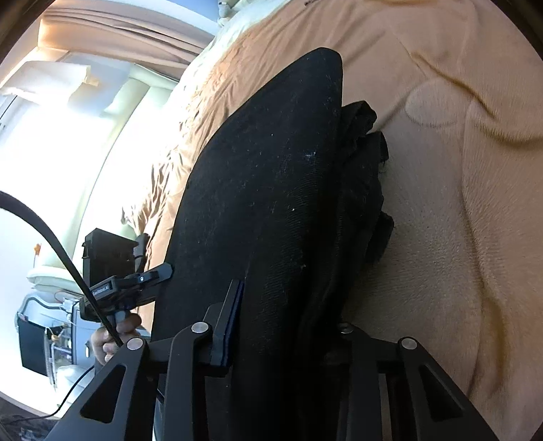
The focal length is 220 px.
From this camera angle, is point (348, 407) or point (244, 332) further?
point (244, 332)

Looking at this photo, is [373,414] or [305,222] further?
[305,222]

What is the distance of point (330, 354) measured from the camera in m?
0.066

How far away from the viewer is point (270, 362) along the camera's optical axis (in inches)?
2.49

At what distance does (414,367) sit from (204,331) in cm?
7.5

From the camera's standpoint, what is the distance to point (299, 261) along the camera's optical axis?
0.242ft

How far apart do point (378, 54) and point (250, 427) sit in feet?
0.958

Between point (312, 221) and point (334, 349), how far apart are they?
46 mm

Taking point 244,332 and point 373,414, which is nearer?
point 373,414

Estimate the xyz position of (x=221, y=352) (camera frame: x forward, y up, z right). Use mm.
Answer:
(64, -43, -16)

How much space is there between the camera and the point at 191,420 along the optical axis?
0.117 ft

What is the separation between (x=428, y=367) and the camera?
0.050 meters

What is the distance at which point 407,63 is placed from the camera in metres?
0.137

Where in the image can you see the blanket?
(471, 203)

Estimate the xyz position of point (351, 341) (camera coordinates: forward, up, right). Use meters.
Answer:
(0.066, -0.040, 0.027)

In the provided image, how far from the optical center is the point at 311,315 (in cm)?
7.2

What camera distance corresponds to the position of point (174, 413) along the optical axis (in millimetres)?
37

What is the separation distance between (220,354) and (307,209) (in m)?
0.057
